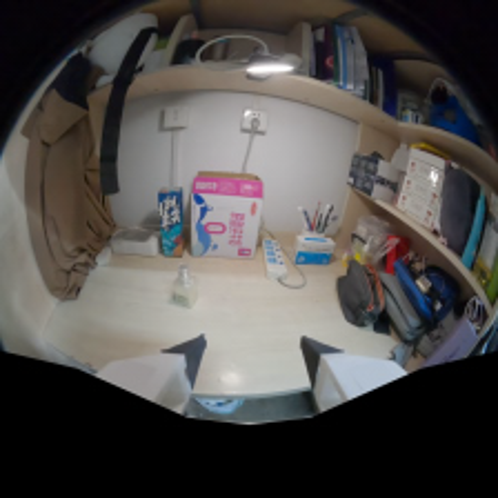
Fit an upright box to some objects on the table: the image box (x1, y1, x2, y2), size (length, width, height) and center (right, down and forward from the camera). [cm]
clear glass bottle: [173, 265, 198, 307]; [6.5, 3.1, 10.9]; [-15.6, 10.0, 44.9] cm

